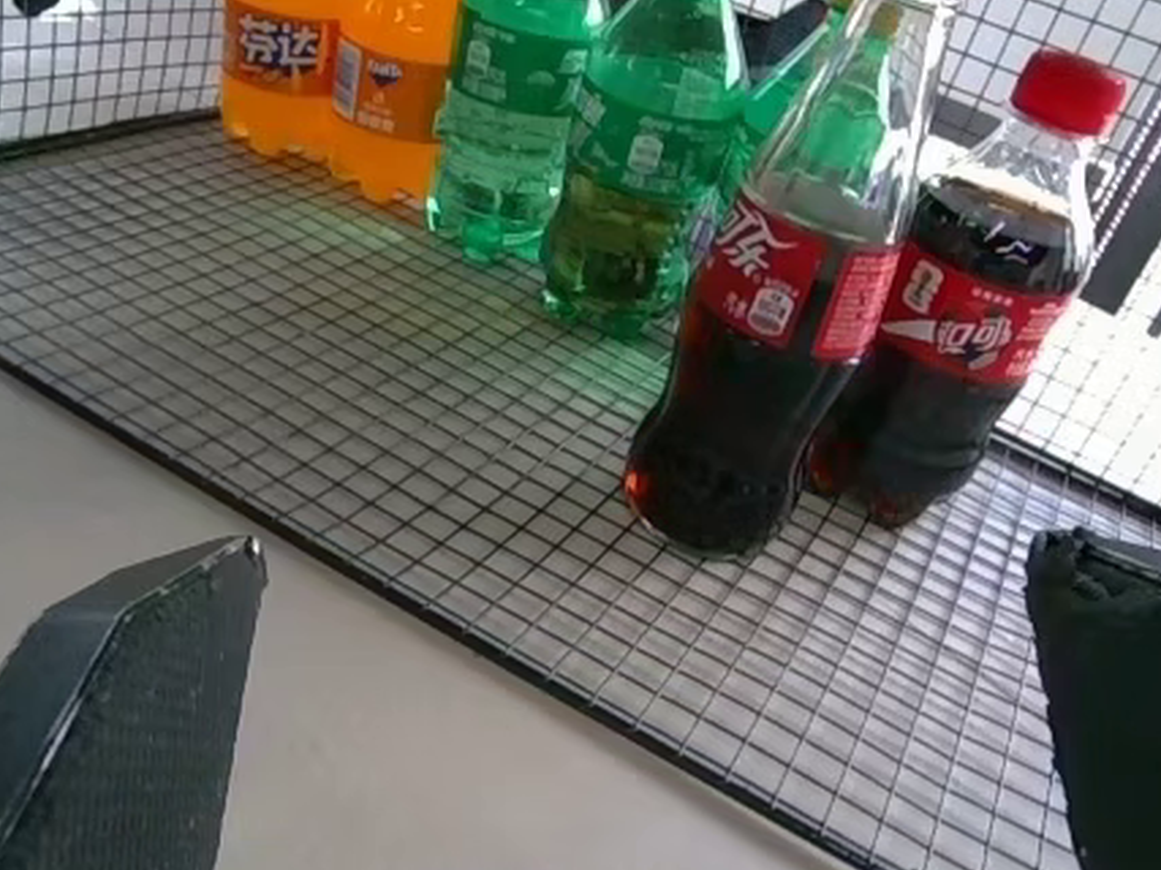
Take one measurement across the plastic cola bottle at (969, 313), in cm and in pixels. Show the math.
Physical size ≈ 15.8 cm
Endpoints: (882, 526), (1076, 56)
Size in the image = sqrt((1076 - 882)^2 + (526 - 56)^2) = 508 px
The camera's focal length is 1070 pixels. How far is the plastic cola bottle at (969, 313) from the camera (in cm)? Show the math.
Depth = focal length * physical size / size in the image = 1070 * 15.8 / 508 = 33.3 cm
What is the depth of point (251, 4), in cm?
45.9
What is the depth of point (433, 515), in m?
0.32
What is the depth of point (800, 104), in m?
0.29
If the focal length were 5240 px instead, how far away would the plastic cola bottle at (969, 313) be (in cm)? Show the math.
Depth = focal length * physical size / size in the image = 5240 * 15.8 / 508 = 163.0 cm
